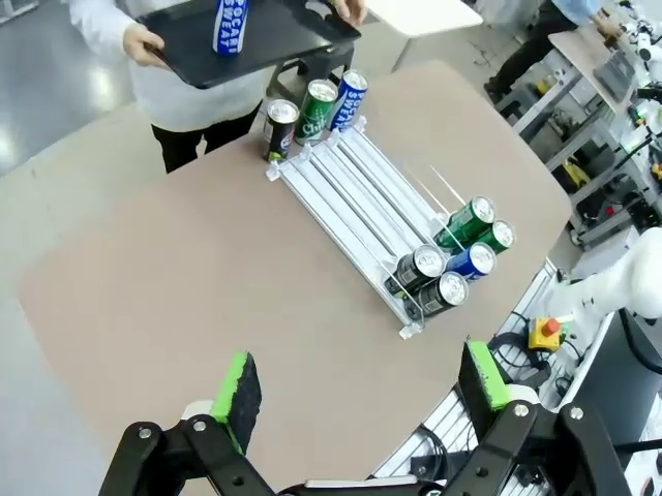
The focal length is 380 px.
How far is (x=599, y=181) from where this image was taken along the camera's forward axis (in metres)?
1.874

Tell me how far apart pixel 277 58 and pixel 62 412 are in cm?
139.0

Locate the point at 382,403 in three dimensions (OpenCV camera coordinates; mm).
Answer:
(83, 242, 562)

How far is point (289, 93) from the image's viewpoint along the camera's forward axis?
1783mm

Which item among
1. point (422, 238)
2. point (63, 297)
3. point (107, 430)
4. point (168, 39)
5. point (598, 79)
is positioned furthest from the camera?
point (598, 79)

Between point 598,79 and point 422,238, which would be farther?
point 598,79

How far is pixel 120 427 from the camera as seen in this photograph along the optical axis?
43.6 centimetres

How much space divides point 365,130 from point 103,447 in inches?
29.85

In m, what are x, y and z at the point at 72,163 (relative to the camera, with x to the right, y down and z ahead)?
(-1.212, -0.418, 1.440)

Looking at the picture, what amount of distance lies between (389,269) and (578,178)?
227.1 centimetres

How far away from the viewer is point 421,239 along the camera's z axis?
2.273ft

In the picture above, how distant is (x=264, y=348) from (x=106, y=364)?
243mm

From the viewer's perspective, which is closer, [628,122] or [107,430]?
[107,430]

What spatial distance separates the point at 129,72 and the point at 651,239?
2365mm

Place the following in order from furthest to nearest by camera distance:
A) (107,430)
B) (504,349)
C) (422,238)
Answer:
1. (504,349)
2. (422,238)
3. (107,430)

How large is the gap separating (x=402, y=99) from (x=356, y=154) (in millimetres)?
246

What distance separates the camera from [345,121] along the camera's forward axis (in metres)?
0.714

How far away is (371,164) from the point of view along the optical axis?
0.726 metres

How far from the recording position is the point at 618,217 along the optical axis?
6.155 feet

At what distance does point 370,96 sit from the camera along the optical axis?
0.815 metres

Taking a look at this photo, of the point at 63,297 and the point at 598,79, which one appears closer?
the point at 63,297

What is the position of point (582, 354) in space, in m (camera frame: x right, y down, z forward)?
(0.727, 0.296, 0.879)

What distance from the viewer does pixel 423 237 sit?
695 mm
